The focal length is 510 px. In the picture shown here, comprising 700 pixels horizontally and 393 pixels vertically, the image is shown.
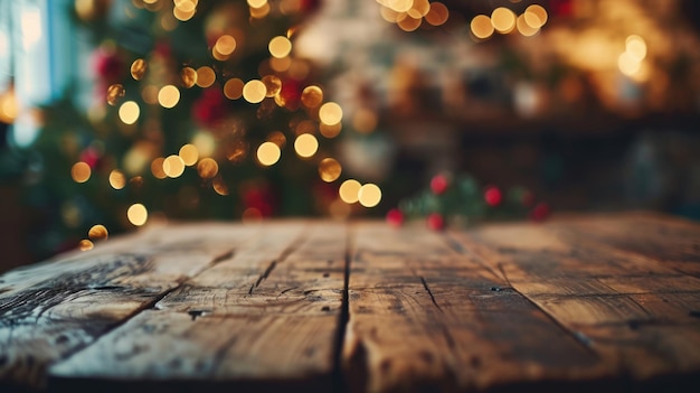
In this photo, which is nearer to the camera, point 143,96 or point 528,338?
point 528,338

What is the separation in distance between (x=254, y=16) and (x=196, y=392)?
2.06m

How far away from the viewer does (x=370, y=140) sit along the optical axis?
10.7 ft

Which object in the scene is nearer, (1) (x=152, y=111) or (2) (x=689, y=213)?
(2) (x=689, y=213)

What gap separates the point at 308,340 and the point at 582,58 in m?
3.54

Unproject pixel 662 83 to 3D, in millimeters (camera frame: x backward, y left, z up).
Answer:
(-3303, -2018, 729)

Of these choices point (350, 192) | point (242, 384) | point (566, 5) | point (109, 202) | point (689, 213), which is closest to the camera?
point (242, 384)

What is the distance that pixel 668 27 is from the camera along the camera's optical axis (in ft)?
11.2

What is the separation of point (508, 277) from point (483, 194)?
889 mm

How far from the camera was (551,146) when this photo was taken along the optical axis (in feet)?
11.6

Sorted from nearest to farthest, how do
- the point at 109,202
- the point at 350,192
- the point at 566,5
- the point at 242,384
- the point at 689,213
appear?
the point at 242,384, the point at 689,213, the point at 109,202, the point at 350,192, the point at 566,5

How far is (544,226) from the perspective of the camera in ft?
4.24

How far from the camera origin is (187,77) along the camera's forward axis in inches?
86.3

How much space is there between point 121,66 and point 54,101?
37cm

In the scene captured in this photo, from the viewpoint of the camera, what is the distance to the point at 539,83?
318 centimetres

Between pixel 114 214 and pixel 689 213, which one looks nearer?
pixel 689 213

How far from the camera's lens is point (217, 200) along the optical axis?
2.20 m

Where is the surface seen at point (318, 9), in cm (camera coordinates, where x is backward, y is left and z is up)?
(-239, 15, 87)

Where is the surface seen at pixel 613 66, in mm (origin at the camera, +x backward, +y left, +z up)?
(-3428, -1764, 869)

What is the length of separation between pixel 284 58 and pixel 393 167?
3.98ft

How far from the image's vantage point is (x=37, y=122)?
2.33 metres

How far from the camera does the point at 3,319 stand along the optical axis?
51 centimetres

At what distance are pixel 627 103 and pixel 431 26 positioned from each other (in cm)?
134
